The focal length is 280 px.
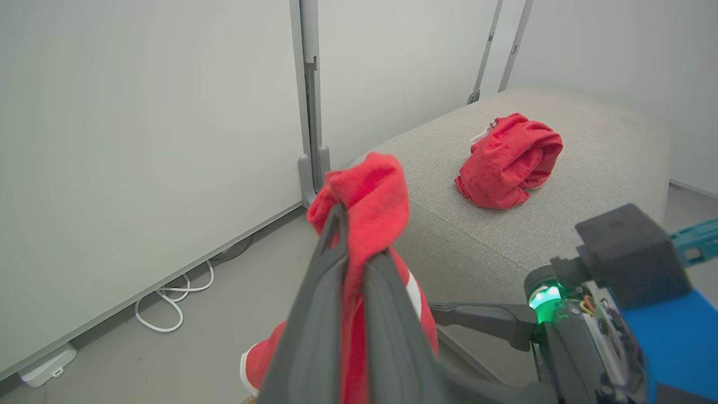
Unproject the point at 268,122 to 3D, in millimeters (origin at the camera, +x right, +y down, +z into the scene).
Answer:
(-226, -181, 678)

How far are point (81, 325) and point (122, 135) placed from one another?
42.9cm

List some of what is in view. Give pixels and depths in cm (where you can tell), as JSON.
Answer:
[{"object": "sofa", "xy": [588, 146], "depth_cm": 60.4}, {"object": "striped garment", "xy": [370, 190]}]

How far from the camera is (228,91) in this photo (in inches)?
22.55

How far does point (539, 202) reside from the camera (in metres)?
0.45

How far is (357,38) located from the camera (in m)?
0.76

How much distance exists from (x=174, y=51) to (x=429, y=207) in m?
0.53

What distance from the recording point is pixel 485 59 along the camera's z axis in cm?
139.2

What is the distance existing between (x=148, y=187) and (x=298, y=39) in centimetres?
46.3

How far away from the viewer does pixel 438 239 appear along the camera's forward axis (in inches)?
17.86

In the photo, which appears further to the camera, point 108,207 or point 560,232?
point 108,207

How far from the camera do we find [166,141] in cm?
52.9

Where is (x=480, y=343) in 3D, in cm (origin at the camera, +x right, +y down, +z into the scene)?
(20.5, 25.2, 45.4)

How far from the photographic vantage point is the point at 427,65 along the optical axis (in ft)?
3.50

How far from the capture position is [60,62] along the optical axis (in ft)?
1.22

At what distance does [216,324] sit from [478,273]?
0.60 meters

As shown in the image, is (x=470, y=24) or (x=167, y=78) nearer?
(x=167, y=78)

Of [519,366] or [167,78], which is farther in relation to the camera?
[167,78]
